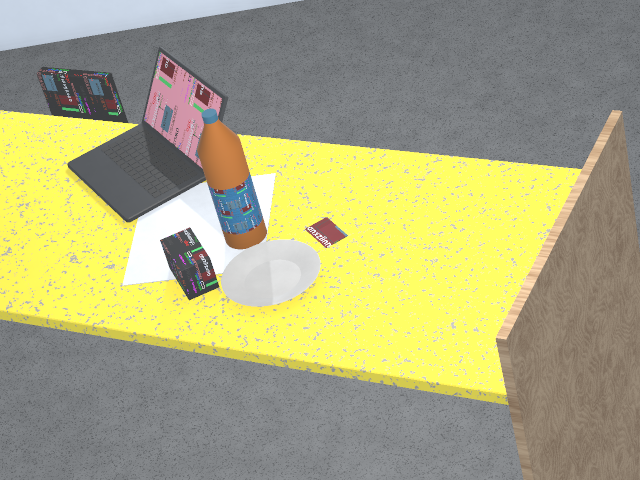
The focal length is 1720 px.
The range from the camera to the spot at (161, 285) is 3.46 m.
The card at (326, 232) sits 3.48 m from the camera.
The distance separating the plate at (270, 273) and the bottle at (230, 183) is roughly 0.20 m.
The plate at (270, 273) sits 3.41 m from the camera.
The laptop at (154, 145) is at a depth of 3.84 m.
